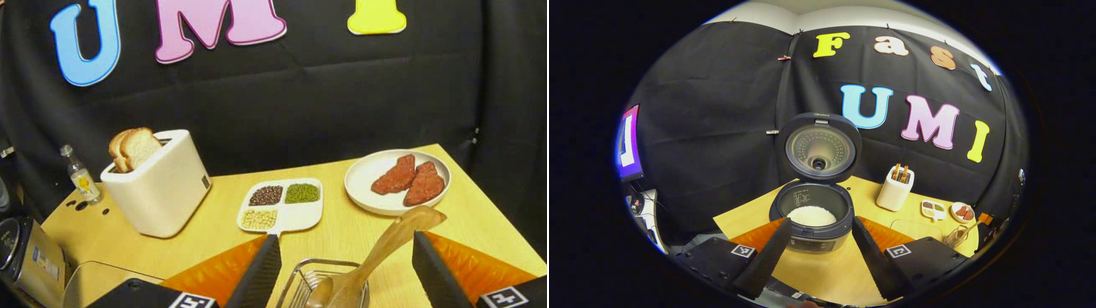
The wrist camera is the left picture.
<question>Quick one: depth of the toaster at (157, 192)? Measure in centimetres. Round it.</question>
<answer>Looks like 46 cm.</answer>
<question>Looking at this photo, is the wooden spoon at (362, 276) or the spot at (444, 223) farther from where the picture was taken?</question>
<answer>My answer is the spot at (444, 223).</answer>
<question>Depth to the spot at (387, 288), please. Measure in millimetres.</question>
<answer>Depth: 286 mm.</answer>
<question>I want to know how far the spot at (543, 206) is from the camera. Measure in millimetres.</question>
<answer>I'd estimate 496 mm.</answer>
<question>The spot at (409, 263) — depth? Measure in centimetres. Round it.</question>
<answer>That's 31 cm.</answer>
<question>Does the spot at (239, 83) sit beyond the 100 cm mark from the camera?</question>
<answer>nope</answer>
